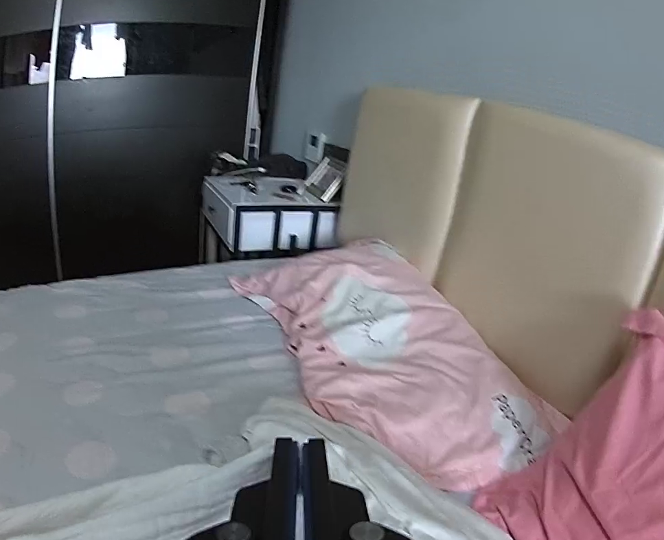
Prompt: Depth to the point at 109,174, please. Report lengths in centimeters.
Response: 153.4 centimeters, roughly.

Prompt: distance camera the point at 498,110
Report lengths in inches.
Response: About 29.3 inches.

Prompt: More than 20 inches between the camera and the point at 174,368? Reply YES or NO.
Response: YES.

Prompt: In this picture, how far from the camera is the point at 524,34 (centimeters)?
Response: That's 72.7 centimeters.

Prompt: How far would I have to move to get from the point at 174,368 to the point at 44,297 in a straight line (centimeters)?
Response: Around 43.0 centimeters, point to point.

